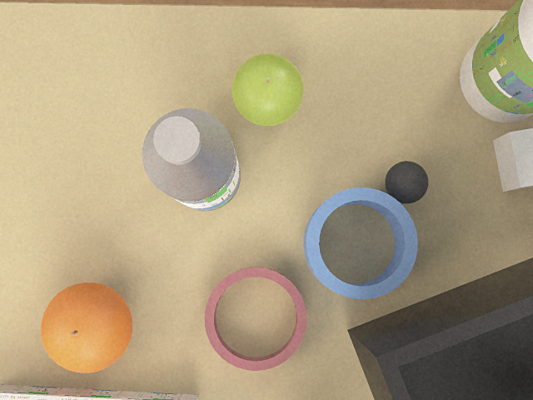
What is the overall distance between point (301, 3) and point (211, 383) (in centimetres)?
92.4

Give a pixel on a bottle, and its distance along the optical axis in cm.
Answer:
[192,158], 45.6 cm

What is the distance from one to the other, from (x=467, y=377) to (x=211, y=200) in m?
0.297

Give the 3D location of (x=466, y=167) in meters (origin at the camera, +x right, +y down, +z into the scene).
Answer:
(0.192, -0.031, 0.662)

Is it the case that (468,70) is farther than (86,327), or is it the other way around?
(468,70)

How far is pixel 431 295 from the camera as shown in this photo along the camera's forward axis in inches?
25.68

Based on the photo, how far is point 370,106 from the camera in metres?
0.666

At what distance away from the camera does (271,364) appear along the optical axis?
62.3 cm

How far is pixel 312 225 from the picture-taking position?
60.9cm

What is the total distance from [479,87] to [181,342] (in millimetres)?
361

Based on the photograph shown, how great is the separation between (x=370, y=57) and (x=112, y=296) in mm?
331

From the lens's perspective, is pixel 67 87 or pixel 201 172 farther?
pixel 67 87

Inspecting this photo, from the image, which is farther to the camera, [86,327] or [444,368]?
[444,368]

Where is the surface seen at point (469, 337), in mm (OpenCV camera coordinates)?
(142, 96, 481)

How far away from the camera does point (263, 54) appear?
0.623m

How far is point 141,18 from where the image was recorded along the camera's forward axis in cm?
67.2

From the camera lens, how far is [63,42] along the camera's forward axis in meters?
0.671

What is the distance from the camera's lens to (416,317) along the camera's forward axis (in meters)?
0.572
